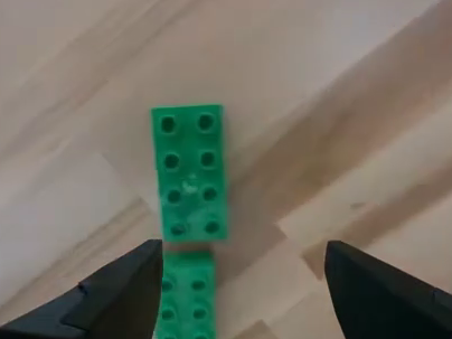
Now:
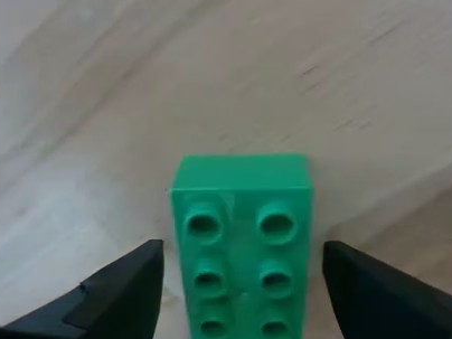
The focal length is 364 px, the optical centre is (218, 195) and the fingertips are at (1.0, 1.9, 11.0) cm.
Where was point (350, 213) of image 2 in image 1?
[247, 140]
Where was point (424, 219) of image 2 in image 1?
[289, 142]
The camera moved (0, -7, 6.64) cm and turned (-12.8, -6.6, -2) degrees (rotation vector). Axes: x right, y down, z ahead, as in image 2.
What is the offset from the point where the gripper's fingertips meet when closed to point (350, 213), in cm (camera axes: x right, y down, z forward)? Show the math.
In image 1: (247, 140)
Lens distortion: small
Without the rotation = (247, 140) rotated by (12.8, 6.6, 2) degrees = (297, 53)
Shift in y = 53 − 213 = -160 px
Pixels from centre = 53 − 195 = -142 px
Depth = (focal length × move down − pixels from centre × move ahead) / shift = (364 × (-7) − (-142) × 6.64) / (-160) = (-2548 − (-942.88)) / (-160) = -1605.12 / (-160) = 10.0 cm
Right of the camera = (x − centre x) × depth / focal length = (350 − 218) × 10.0 / 364 = 3.6 cm
Down from the camera = (y − centre y) × depth / focal length = (213 − 195) × 10.0 / 364 = 0.5 cm
Offset = (right, down, depth) − fingertips = (3.6, 0.5, 10.0) − (1.0, 1.9, 11.0) = (2.6, -1.4, -1.0) cm
Between the fingers? maybe
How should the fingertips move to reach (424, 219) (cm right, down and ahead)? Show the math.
In image 1: (289, 142)
Lens distortion: small
Without the rotation = (289, 142) rotated by (12.8, 6.6, 2) degrees = (343, 55)
Shift in y = 55 − 219 = -164 px
Pixels from centre = 55 − 195 = -140 px
Depth = (focal length × move down − pixels from centre × move ahead) / shift = (364 × (-7) − (-140) × 6.64) / (-164) = (-2548 − (-929.6)) / (-164) = -1618.4 / (-164) = 9.9 cm
Right of the camera = (x − centre x) × depth / focal length = (424 − 218) × 9.9 / 364 = 5.6 cm
Down from the camera = (y − centre y) × depth / focal length = (219 − 195) × 9.9 / 364 = 0.7 cm
Offset = (right, down, depth) − fingertips = (5.6, 0.7, 9.9) − (1.0, 1.9, 11.0) = (4.6, -1.2, -1.1) cm
Between the fingers? maybe
